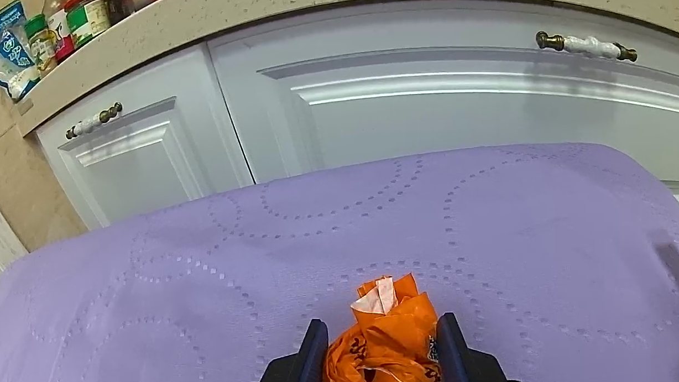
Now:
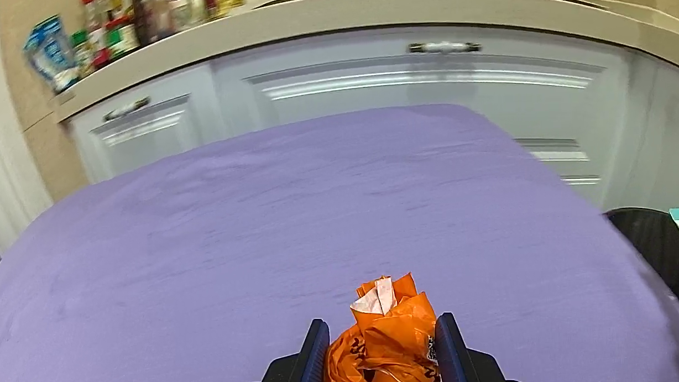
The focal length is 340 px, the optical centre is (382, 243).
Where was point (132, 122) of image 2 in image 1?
[106, 136]
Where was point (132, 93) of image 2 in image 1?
[103, 96]
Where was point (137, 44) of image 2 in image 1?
[107, 25]
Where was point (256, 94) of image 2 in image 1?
[282, 95]
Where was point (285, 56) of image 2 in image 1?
[329, 35]
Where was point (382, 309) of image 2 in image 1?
moved
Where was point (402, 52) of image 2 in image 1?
[527, 44]
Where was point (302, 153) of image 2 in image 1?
hidden
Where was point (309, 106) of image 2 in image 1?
[367, 117]
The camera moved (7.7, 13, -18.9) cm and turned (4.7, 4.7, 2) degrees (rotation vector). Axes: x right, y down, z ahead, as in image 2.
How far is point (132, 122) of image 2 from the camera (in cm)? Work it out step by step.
Match in image 1: (106, 136)
Lens distortion: too large to triangulate
Estimated depth ≈ 50.3 cm
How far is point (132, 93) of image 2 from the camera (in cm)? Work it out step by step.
Match in image 1: (103, 96)
Lens distortion: too large to triangulate
Estimated depth ≈ 46.3 cm
